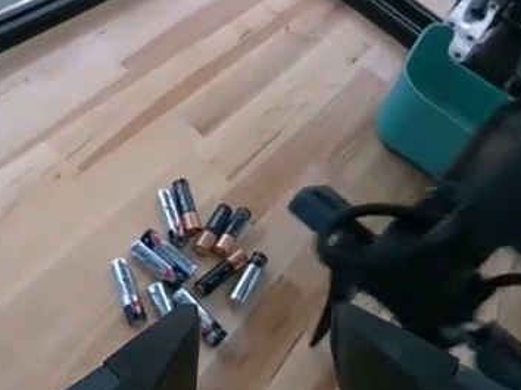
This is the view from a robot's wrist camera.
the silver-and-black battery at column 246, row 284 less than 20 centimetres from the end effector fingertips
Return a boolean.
false
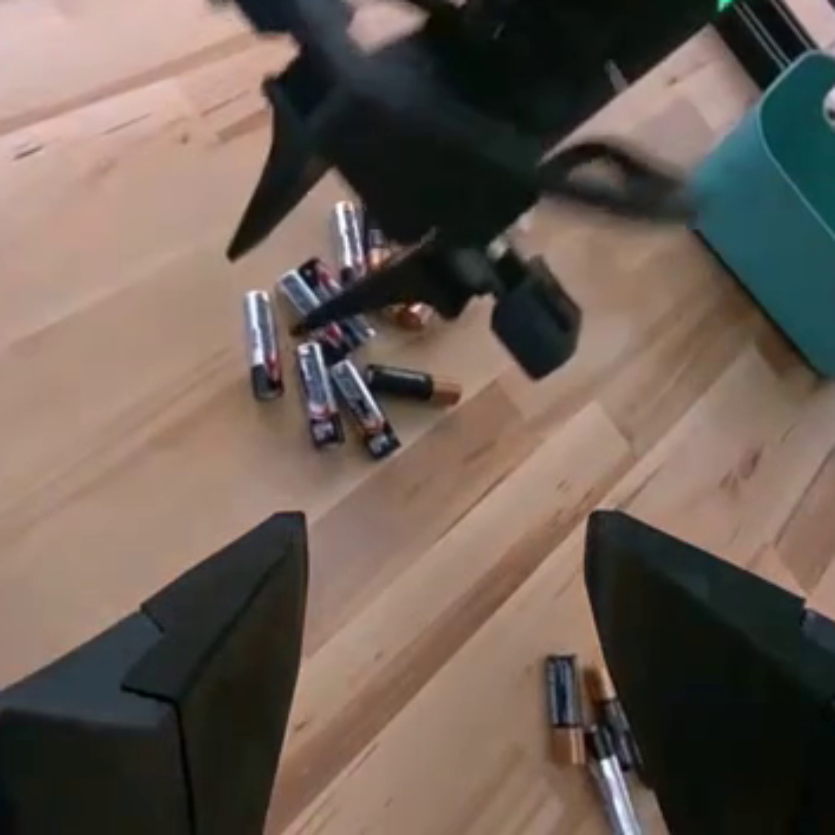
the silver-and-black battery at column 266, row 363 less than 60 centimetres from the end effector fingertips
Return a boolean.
true
